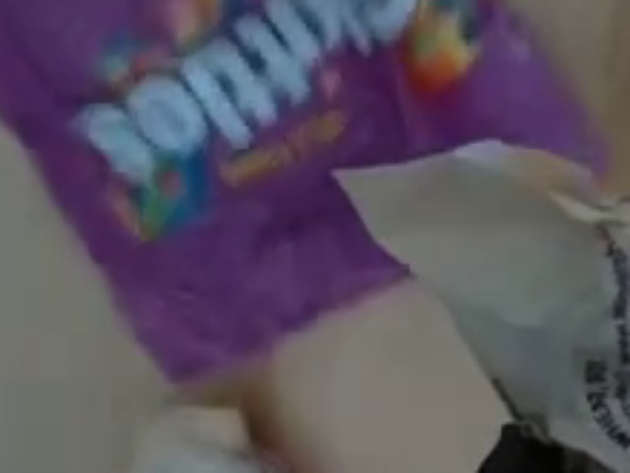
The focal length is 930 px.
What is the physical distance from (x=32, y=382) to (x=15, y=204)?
31 millimetres

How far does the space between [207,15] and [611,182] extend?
2.46 inches

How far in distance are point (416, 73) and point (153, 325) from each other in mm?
61

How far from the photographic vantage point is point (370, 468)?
158 mm

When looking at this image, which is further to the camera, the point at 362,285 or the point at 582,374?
the point at 362,285

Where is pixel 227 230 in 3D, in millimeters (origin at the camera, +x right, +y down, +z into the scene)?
(-13, -1, 149)

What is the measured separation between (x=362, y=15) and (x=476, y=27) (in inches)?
0.61

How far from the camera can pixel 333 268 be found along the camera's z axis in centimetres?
14.7

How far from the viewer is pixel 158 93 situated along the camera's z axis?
0.476ft

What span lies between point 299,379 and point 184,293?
0.023 m

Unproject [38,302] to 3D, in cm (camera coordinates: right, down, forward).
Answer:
(-4.4, 1.1, 16.4)

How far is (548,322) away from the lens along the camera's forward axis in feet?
0.290

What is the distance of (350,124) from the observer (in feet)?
0.454

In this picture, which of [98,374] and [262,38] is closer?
[262,38]

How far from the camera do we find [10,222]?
0.161m

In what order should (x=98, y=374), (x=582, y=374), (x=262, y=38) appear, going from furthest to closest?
(x=98, y=374)
(x=262, y=38)
(x=582, y=374)

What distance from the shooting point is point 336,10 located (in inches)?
5.19

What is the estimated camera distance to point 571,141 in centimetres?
13.3

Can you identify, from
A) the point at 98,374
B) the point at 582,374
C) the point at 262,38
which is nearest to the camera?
the point at 582,374

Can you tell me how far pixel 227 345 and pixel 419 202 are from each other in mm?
69

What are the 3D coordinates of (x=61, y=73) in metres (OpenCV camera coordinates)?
(-0.036, -0.024, 0.149)

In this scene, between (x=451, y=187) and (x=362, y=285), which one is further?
(x=362, y=285)

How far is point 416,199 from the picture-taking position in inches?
3.77
